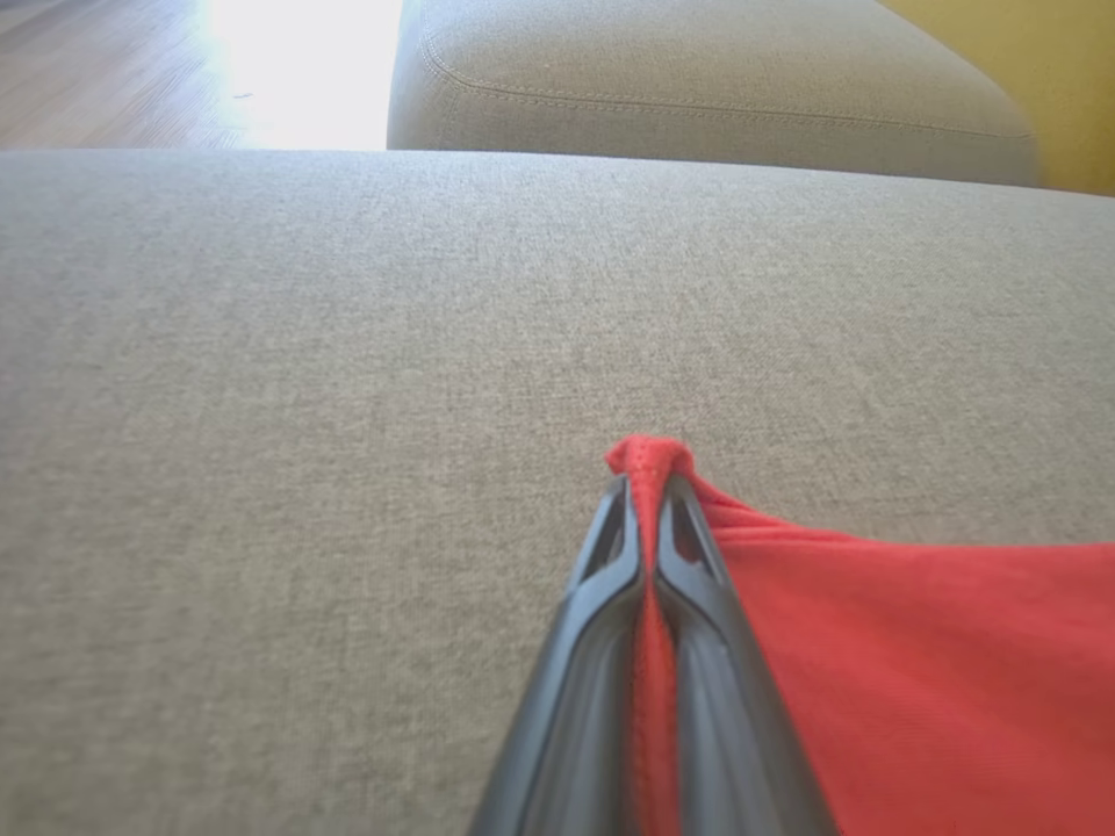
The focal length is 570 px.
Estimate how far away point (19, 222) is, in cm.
15.3
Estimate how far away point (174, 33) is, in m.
1.164
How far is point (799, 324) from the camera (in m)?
0.152
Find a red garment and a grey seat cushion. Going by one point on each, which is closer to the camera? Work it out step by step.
Red garment: pixel (1113, 689), depth ≈ 8.5 cm
Grey seat cushion: pixel (788, 83), depth ≈ 42.8 cm
Comparison: 8.5 < 42.8
Closer: red garment
